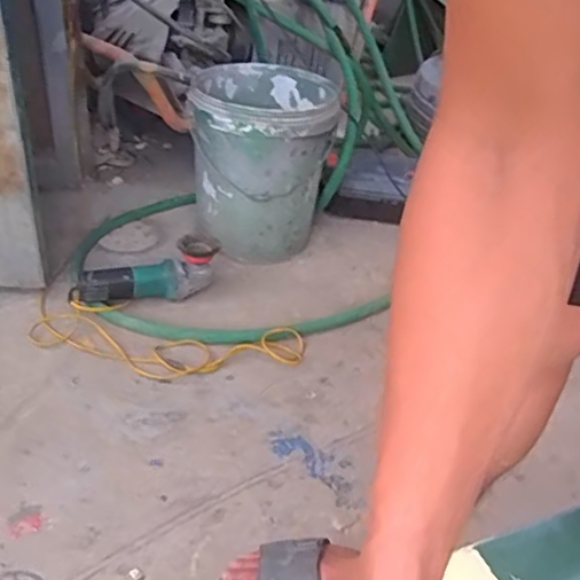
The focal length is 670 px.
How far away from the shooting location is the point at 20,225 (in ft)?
3.954

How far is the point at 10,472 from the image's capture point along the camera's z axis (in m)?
0.932

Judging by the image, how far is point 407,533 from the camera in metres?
0.316

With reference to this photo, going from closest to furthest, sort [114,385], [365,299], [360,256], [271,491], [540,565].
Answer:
[540,565]
[271,491]
[114,385]
[365,299]
[360,256]

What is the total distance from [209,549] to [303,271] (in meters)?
0.745

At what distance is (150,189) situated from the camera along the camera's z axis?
67.64 inches

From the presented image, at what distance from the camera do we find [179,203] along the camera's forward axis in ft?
5.453

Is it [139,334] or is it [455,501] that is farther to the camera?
[139,334]

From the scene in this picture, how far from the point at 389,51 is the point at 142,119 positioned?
1.205 m

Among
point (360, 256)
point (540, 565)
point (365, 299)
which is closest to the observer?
point (540, 565)

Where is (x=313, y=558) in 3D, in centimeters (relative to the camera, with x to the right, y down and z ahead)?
(2.7, 32.2, 80.5)

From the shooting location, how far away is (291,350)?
121.6cm

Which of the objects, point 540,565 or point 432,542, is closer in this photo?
point 432,542

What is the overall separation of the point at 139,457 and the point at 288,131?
0.666 meters

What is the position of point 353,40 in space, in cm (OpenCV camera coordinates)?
(18.9, -75.4, 206.7)

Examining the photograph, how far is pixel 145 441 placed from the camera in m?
1.008

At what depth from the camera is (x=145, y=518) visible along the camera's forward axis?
0.897 metres

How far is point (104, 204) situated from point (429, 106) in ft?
2.927

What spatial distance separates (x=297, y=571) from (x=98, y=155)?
131.6 cm

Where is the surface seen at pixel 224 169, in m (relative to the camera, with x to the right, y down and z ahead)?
(-0.134, -0.243, 1.350)

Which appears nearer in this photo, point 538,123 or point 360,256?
point 538,123

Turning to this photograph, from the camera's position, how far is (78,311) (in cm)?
122.1

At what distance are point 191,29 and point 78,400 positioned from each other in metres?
1.013
